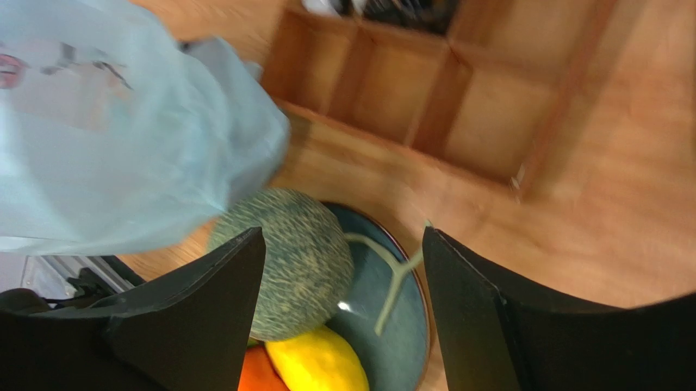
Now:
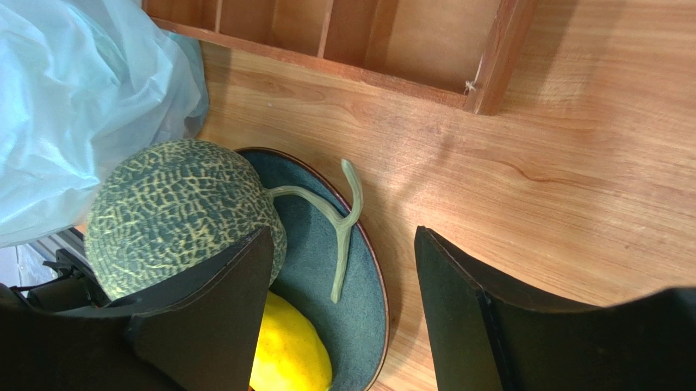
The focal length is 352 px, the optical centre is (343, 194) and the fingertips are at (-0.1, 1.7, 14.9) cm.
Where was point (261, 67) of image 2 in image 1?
[336, 140]
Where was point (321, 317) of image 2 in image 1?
[362, 348]
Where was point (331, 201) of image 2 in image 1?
[392, 251]
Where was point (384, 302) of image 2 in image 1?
[427, 334]
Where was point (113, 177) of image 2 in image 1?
[239, 210]
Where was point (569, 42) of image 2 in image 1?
[575, 160]
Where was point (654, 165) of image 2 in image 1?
[626, 249]
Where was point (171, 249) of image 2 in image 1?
[289, 269]
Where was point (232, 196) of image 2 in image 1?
[330, 236]
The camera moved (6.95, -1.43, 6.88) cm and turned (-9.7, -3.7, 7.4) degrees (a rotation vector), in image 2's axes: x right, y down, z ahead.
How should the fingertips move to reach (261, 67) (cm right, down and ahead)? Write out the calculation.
In image 1: (336, 140)
Lens distortion: small
With the camera's turn undone = (336, 140) rotated by (9.7, 3.7, -7.4) degrees = (348, 77)
Shift in x = 348 − 261 = 87 px
Pixels from centre = 348 − 343 = 5 px
Depth = (focal length × move right − pixels from centre × move ahead) ÷ shift = (352 × 6.95 − 5 × 6.88) ÷ 87 = (2446.4 − 34.4) ÷ 87 = 2412 ÷ 87 = 27.7 cm
Right of the camera = (x − centre x) × depth ÷ focal length = (261 − 343) × 27.7 ÷ 352 = -6.5 cm
Down from the camera = (y − centre y) × depth ÷ focal length = (67 − 194) × 27.7 ÷ 352 = -10.0 cm
From the fingertips = (right, down, depth) − fingertips = (-6.5, -10.0, 27.7) − (-0.1, 1.7, 14.9) = (-6.4, -11.7, 12.8) cm
Would the fingertips close on that exact spot? no
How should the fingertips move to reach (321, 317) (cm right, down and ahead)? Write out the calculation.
In image 1: (362, 348)
Lens distortion: small
With the camera's turn undone = (362, 348) rotated by (9.7, 3.7, -7.4) degrees = (398, 277)
Shift in x = 398 − 321 = 77 px
Pixels from centre = 398 − 343 = 55 px
Depth = (focal length × move right − pixels from centre × move ahead) ÷ shift = (352 × 6.95 − 55 × 6.88) ÷ 77 = (2446.4 − 378.4) ÷ 77 = 2068 ÷ 77 = 26.9 cm
Right of the camera = (x − centre x) × depth ÷ focal length = (321 − 343) × 26.9 ÷ 352 = -1.7 cm
Down from the camera = (y − centre y) × depth ÷ focal length = (317 − 194) × 26.9 ÷ 352 = 9.4 cm
From the fingertips = (right, down, depth) − fingertips = (-1.7, 9.4, 26.9) − (-0.1, 1.7, 14.9) = (-1.6, 7.7, 12.0) cm
Would the fingertips close on that exact spot? no
